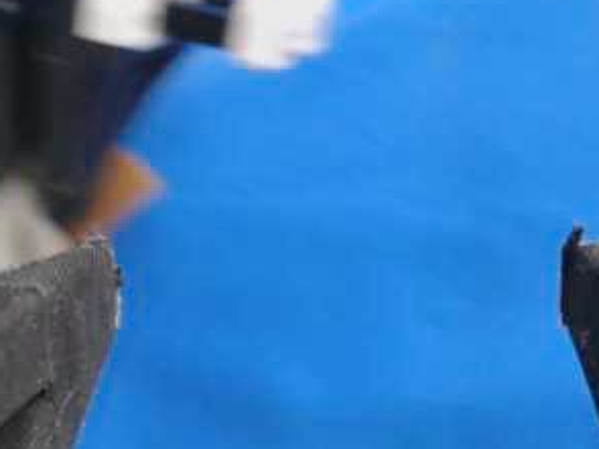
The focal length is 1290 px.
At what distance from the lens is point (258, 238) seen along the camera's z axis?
0.416m

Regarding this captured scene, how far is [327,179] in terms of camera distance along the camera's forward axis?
16.76 inches

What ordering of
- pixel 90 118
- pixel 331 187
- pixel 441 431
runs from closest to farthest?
pixel 90 118 < pixel 441 431 < pixel 331 187

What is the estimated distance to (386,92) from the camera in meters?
0.442

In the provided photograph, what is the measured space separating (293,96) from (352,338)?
0.093 meters

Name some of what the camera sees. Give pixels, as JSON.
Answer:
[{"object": "sponge", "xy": [3, 238]}]

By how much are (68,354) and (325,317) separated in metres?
0.257

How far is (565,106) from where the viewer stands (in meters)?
0.435

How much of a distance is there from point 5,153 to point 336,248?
0.378ft

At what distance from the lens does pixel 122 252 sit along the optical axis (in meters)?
0.417

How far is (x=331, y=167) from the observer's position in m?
0.428

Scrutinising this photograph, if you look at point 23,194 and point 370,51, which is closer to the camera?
point 23,194

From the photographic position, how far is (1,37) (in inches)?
12.75

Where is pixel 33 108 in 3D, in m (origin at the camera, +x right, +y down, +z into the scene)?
(-0.070, -0.030, 0.339)

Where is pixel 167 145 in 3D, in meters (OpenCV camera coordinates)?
(-0.044, -0.027, 0.437)

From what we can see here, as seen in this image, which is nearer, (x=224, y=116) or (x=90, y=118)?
(x=90, y=118)

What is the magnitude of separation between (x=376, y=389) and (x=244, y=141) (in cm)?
10.0

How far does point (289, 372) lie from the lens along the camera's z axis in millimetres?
392
